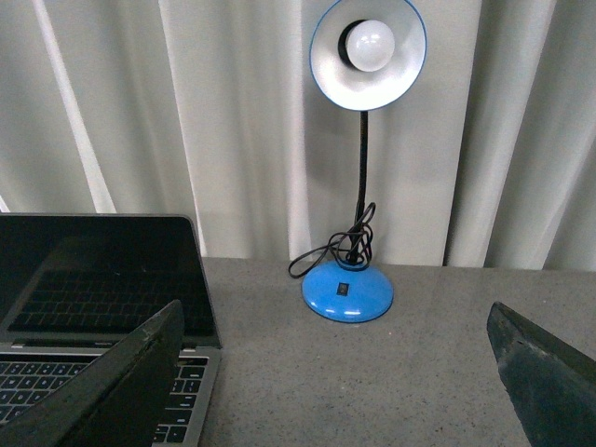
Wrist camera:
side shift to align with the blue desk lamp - 2.4 inches right
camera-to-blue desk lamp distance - 14.4 inches
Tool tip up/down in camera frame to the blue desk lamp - up
